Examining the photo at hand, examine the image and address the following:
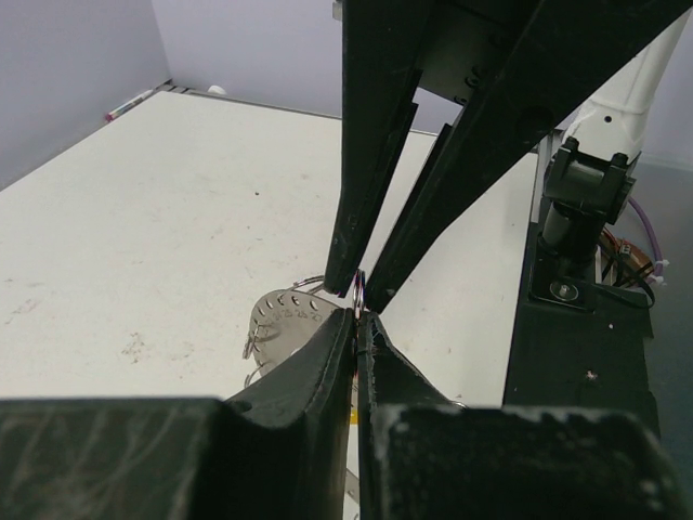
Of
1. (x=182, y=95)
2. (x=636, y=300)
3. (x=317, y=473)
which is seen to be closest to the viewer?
(x=317, y=473)

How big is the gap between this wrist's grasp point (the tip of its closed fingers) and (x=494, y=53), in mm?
85

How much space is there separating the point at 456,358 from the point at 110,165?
58.8 cm

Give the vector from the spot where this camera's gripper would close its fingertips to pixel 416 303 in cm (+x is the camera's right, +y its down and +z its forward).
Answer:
(7.3, 2.9, 35.5)

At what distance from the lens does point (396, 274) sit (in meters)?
0.14

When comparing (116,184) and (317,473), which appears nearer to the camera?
(317,473)

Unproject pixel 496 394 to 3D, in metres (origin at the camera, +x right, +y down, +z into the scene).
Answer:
(0.138, 0.124, 0.421)

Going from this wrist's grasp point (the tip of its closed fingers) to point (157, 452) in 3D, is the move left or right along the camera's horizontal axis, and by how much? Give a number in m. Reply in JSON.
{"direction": "left", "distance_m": 0.016}

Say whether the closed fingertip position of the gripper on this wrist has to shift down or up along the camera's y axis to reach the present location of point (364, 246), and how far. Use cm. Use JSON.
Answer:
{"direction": "up", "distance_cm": 2.3}

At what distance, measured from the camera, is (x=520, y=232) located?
1.937 feet

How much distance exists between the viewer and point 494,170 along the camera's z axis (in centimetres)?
11.5

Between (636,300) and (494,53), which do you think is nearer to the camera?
(494,53)

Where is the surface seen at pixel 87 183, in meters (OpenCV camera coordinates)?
(-0.371, -0.109, 0.690)

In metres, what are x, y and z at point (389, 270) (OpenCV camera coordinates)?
(0.013, 0.003, 0.141)

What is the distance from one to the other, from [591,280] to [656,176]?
29.6 centimetres

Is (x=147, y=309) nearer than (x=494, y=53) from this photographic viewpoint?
No

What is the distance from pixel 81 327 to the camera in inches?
19.35

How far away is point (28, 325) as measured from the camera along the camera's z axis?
0.49 m

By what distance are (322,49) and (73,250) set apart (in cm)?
52.1

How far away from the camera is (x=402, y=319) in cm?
48.9

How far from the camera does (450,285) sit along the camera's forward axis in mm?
523

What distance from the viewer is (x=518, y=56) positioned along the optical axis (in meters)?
0.09

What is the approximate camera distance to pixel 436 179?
0.394 ft

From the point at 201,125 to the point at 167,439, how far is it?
0.85 m

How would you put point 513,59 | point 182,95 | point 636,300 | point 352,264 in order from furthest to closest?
point 182,95
point 636,300
point 352,264
point 513,59

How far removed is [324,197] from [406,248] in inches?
20.67

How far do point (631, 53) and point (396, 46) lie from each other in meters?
0.05
